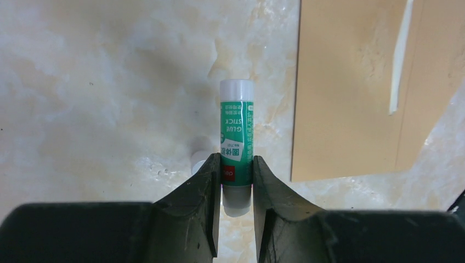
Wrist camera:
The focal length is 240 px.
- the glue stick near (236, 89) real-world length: 7.8 cm.
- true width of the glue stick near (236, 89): 1.8 cm.
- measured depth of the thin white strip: 19.7 cm.
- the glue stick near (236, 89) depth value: 12.9 cm.
